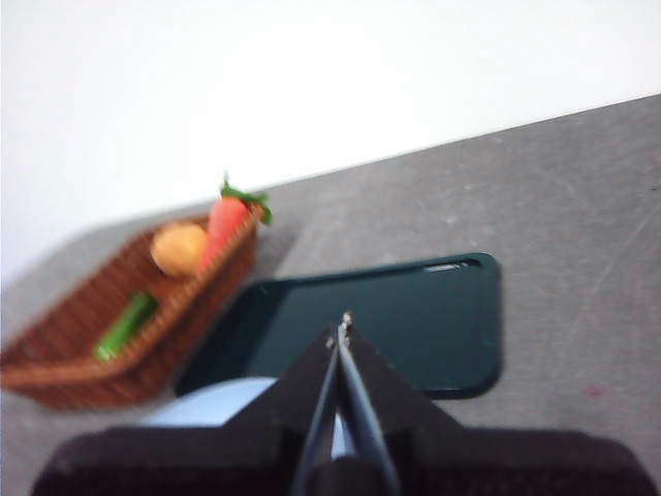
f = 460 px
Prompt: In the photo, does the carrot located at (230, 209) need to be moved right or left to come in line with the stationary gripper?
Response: right

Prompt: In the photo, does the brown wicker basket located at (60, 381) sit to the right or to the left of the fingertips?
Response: left

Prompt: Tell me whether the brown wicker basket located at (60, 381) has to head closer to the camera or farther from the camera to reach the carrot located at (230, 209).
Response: farther

